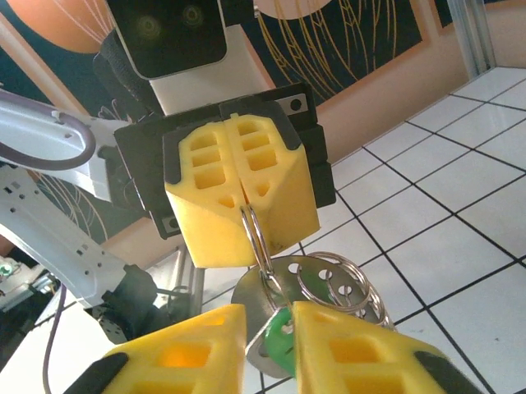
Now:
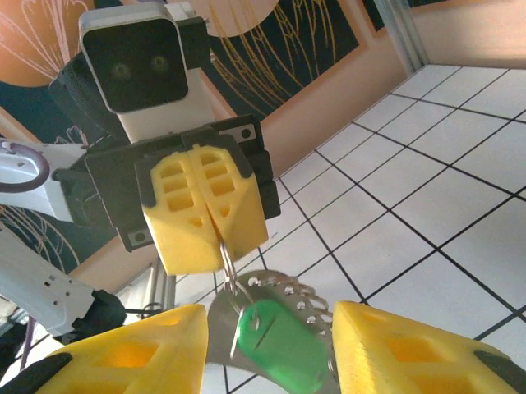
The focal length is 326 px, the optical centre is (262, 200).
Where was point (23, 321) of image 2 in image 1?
[43, 290]
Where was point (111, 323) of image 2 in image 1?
[142, 301]
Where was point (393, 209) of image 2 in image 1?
[459, 214]
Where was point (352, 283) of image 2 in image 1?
[412, 288]
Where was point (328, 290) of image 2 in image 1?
[381, 292]
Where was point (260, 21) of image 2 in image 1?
[322, 6]
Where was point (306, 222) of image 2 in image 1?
[353, 218]
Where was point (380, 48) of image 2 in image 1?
[443, 45]
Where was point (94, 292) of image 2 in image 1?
[125, 266]
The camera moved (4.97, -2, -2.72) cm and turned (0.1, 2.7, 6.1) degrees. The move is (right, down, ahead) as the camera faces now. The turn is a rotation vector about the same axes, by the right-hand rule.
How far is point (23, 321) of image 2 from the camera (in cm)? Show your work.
Same point in image 1: (43, 290)
Lens distortion: small
Corrected for the turn = (43, 290) rotated by (-0.1, -2.7, -6.1) degrees = (31, 318)
Parallax in x = 31 - 23 = 8 px, too small to triangulate
Estimated depth ~ 115.3 cm
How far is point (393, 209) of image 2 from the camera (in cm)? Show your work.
Same point in image 1: (459, 214)
Lens distortion: small
Corrected for the turn = (459, 214) rotated by (-0.1, -2.7, -6.1) degrees = (439, 195)
Parallax in x = 439 - 393 = 46 px
Pixels from centre = 439 - 262 = 177 px
Depth = (focal length * move right - pixels from centre * move ahead) / parallax = (326 * 4.97 - 177 * (-2.72)) / 46 = (1620.22 - (-481.44)) / 46 = 2101.66 / 46 = 45.7 cm
